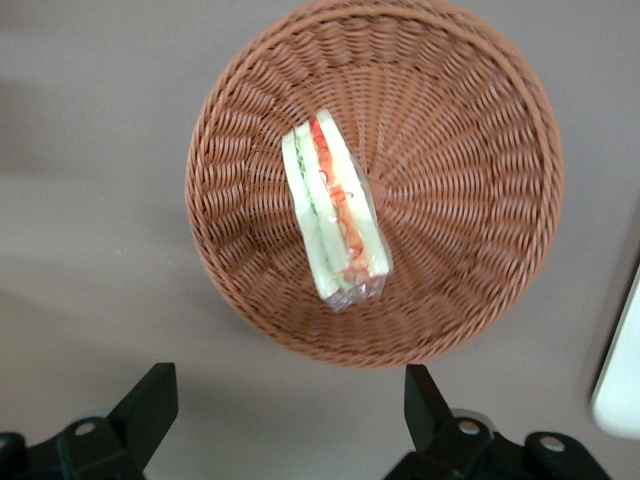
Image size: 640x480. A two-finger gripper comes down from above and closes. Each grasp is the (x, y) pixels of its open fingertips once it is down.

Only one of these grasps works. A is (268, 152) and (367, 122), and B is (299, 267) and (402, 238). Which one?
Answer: B

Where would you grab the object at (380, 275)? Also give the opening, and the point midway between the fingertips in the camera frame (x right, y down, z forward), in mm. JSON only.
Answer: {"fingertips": [[283, 221], [385, 186]], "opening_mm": 75, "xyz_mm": [7, -28, 268]}

